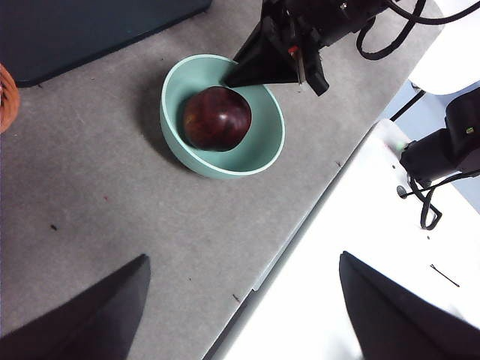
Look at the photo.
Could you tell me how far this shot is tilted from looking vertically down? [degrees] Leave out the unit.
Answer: 35
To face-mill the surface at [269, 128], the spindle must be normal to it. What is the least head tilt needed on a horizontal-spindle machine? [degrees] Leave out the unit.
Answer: 24
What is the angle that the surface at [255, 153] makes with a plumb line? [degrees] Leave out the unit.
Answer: 30
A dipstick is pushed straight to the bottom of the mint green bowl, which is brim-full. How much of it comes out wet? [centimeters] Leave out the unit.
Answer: 5.0
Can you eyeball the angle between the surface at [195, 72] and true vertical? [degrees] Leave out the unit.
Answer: 16
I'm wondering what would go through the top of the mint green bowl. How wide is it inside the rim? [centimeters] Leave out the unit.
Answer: 11.3
